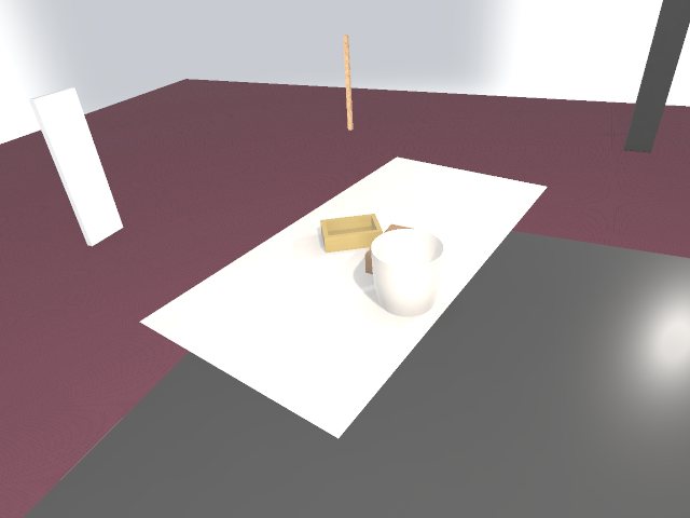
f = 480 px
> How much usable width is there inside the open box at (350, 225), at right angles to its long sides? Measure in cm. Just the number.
4.9
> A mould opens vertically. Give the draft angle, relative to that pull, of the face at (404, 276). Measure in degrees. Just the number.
1
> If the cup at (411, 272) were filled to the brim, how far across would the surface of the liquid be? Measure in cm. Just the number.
9.2
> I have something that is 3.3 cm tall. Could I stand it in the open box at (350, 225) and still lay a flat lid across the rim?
no
